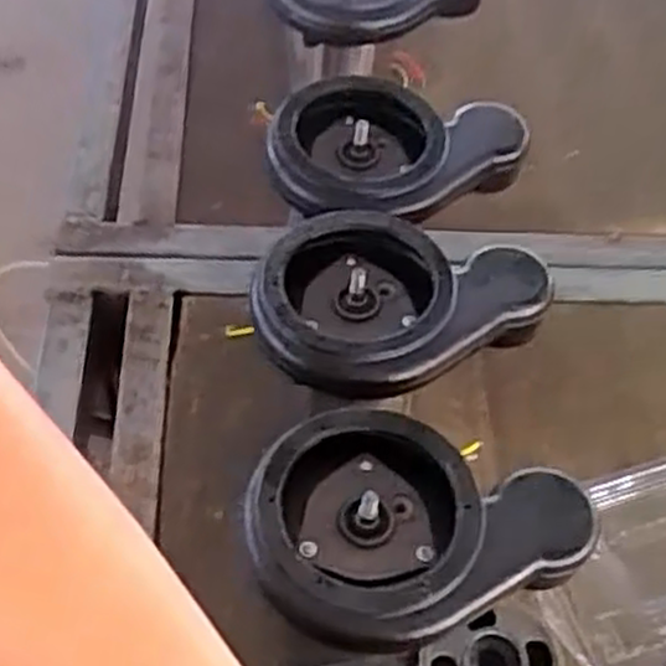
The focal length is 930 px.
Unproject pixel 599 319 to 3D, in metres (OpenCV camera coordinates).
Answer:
(0.213, -0.010, 0.756)

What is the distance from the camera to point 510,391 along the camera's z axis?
0.690 m

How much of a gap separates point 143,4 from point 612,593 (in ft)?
2.263

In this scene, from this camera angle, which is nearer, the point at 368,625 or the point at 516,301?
the point at 368,625

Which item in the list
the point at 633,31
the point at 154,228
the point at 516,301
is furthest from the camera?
the point at 633,31

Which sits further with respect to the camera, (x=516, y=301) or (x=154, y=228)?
(x=154, y=228)

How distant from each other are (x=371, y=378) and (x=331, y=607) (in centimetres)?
13.4

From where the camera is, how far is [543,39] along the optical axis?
4.377 feet

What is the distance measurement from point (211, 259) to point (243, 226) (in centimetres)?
6.4

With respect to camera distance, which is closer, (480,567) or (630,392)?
(480,567)

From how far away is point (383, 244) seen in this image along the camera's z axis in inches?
22.76

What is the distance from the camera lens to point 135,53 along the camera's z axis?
93.8cm

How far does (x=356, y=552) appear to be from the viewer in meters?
0.458

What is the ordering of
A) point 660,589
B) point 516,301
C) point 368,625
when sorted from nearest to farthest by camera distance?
1. point 368,625
2. point 516,301
3. point 660,589

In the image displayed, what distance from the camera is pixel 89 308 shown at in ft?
2.402

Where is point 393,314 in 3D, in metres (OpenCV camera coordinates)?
(0.035, -0.010, 0.548)

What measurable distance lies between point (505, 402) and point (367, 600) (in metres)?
0.302

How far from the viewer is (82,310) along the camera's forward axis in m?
0.726

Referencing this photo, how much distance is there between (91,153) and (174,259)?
14.0 centimetres

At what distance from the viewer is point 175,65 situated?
908 millimetres

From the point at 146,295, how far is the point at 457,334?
32.5 cm

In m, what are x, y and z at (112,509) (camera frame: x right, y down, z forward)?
(-0.066, 0.053, 0.274)

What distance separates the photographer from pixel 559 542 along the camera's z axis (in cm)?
45.2
